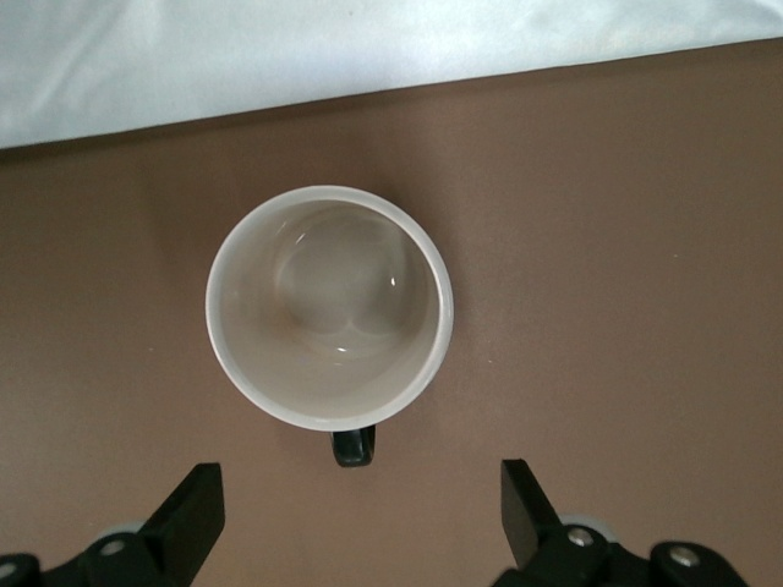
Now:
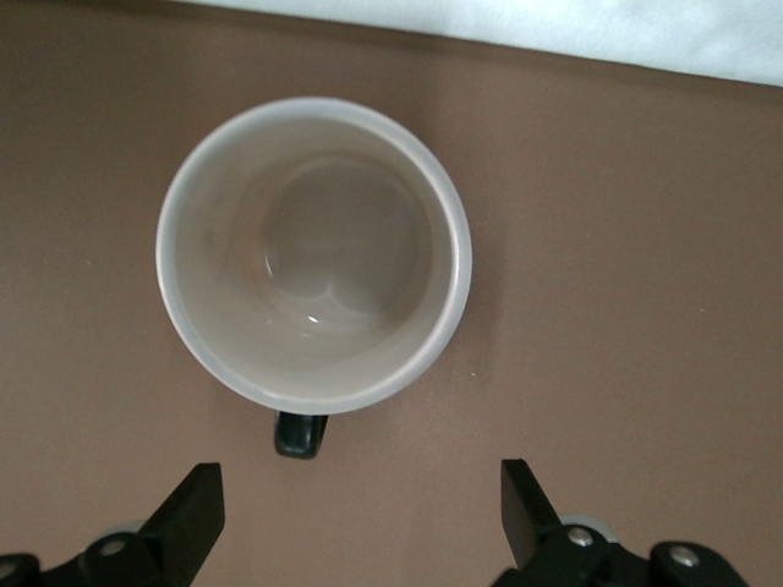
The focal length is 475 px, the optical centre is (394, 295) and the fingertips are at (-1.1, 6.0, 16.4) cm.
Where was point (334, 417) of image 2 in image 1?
[380, 425]
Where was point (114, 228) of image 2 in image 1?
[165, 317]
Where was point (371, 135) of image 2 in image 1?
[346, 201]
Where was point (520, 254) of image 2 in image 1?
[502, 250]
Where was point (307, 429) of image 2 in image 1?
[358, 441]
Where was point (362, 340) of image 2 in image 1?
[387, 357]
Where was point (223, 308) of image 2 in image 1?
[268, 361]
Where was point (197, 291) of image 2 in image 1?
[245, 352]
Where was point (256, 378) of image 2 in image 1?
[307, 410]
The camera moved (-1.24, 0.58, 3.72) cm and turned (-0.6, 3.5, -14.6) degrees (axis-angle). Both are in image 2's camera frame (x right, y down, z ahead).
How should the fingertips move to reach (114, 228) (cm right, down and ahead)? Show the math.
Match in image 1: (165, 317)
Lens distortion: small
Without the rotation = (165, 317) rotated by (0.6, -3.5, 14.6) degrees = (131, 249)
Disparity in y = 249 - 228 = 21 px
Pixels from centre = 249 - 295 = -46 px
Depth = (focal length * move down - pixels from centre * move ahead) / disparity = (475 * 0.58 - (-46) * 3.72) / 21 = (275.5 - (-171.12)) / 21 = 446.62 / 21 = 21.3 cm
Right of the camera: about -12.7 cm
Down from the camera: about -3.1 cm
From the fingertips = (right, down, depth) - fingertips = (-12.7, -3.1, 21.3) - (-1.1, 6.0, 16.4) = (-11.6, -9.1, 4.9) cm
Between the fingers? no
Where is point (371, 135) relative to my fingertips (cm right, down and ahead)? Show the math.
Match in image 1: (346, 201)
Lens distortion: small
Without the rotation = (346, 201) rotated by (0.6, -3.5, 14.6) degrees = (343, 182)
Disparity in y = 182 - 135 = 47 px
Pixels from centre = 182 - 295 = -113 px
Depth = (focal length * move down - pixels from centre * move ahead) / disparity = (475 * 0.58 - (-113) * 3.72) / 47 = (275.5 - (-420.36)) / 47 = 695.86 / 47 = 14.8 cm
Right of the camera = (x - centre x) * depth / focal length = (371 - 394) * 14.8 / 475 = -0.7 cm
Down from the camera = (y - centre y) * depth / focal length = (135 - 295) * 14.8 / 475 = -5.0 cm
From the fingertips = (right, down, depth) - fingertips = (-0.7, -5.0, 14.8) - (-1.1, 6.0, 16.4) = (0.4, -11.0, -1.6) cm
Between the fingers? no
